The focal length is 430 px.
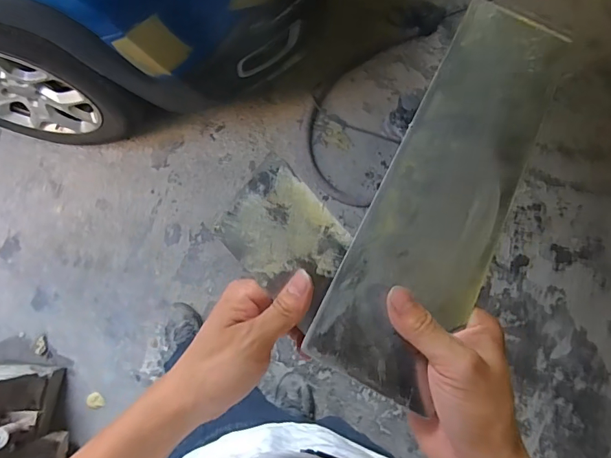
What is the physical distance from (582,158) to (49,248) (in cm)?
192.0

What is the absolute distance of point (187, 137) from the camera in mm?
1556

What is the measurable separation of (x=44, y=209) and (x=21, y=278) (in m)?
0.239

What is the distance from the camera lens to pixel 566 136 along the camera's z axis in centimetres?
158.3

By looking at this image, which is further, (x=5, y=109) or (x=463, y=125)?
(x=5, y=109)

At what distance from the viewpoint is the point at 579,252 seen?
150.9 cm

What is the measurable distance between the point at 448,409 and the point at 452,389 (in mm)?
13

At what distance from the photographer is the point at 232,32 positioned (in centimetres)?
106.5

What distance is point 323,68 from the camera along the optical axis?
157.1 centimetres

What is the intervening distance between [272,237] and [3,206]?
1.558m

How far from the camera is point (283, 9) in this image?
111.2cm

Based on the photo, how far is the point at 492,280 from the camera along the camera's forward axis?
146.3cm

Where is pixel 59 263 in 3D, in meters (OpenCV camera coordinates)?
(-0.820, 0.109, 1.465)

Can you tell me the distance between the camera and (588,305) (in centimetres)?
147.5

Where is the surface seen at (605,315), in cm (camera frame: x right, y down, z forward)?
(100.5, 28.3, 146.6)

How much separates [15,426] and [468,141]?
1.125 meters

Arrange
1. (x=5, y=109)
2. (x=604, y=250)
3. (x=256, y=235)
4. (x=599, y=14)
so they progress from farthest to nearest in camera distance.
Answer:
(x=599, y=14), (x=604, y=250), (x=5, y=109), (x=256, y=235)

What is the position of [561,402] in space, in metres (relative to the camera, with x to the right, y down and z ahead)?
(0.796, 0.530, 1.389)

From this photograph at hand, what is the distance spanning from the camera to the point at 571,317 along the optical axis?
1472 mm

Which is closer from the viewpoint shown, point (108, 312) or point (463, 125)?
point (463, 125)

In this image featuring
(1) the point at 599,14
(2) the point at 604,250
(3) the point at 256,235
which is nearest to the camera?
(3) the point at 256,235

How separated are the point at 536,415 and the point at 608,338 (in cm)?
37.1

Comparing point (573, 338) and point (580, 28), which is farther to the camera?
point (580, 28)
